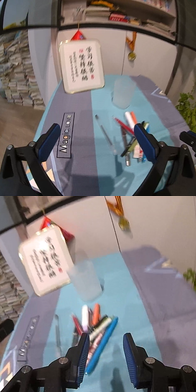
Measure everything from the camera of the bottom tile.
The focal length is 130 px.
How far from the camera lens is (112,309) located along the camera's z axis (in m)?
0.313

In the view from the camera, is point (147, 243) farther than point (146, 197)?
Yes

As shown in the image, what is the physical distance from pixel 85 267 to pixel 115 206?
453 mm

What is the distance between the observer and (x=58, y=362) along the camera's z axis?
7.1 centimetres

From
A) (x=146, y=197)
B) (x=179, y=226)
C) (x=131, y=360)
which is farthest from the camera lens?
(x=179, y=226)

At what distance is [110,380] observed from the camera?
181 millimetres

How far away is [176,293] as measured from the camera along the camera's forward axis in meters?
0.282

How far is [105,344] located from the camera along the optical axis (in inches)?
9.27

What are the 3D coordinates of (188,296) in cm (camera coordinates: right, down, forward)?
(22.6, 0.2, 26.1)

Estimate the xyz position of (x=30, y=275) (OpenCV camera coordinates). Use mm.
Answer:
(-275, -79, 460)

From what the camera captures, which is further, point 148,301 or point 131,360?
point 148,301

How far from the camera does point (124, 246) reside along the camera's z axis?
2.303 ft

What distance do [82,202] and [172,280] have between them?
0.596 metres

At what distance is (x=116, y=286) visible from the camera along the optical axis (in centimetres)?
37.7

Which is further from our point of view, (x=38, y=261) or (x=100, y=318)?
(x=38, y=261)

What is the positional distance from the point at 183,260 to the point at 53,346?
34.31 inches

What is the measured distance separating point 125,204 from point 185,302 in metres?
0.578

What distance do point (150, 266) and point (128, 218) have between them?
36.8cm

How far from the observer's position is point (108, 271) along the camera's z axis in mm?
462

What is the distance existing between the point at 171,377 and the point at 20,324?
0.466 metres

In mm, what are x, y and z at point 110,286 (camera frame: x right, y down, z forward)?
(38, -22, 386)

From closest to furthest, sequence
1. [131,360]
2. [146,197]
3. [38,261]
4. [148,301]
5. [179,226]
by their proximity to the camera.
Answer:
[131,360]
[148,301]
[38,261]
[146,197]
[179,226]

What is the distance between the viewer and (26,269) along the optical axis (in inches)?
17.87
